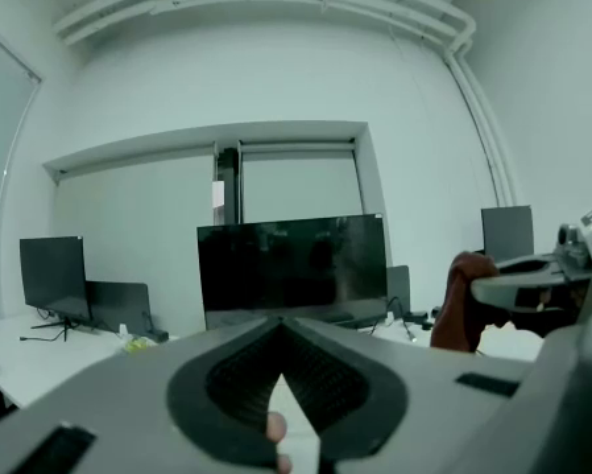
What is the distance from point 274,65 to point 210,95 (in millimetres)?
452

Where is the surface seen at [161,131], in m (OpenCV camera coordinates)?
(-0.712, -0.553, 0.833)

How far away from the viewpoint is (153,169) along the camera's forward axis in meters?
0.961

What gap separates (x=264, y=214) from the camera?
1.073m

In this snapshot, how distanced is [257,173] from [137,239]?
787 mm

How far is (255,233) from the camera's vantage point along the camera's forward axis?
609 mm

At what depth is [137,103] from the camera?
0.830m

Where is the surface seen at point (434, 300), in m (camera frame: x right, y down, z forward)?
(0.769, 0.362, 0.980)

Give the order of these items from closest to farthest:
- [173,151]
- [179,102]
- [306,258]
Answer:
[306,258]
[179,102]
[173,151]

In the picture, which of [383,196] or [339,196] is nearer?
[383,196]

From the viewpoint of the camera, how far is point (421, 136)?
105.6 cm

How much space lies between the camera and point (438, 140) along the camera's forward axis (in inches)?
42.64

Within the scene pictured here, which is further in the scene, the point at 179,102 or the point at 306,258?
the point at 179,102

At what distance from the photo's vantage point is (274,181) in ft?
3.599

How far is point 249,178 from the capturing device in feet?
3.536

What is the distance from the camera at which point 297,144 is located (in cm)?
109.9

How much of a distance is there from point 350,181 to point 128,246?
1361mm

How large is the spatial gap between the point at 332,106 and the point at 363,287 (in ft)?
3.132

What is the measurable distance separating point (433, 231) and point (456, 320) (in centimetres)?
101.7

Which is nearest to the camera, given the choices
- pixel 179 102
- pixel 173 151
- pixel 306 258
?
pixel 306 258

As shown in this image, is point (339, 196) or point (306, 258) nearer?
point (306, 258)

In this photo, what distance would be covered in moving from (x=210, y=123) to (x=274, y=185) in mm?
487

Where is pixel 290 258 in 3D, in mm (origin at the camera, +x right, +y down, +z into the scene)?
(-16, 66, 618)
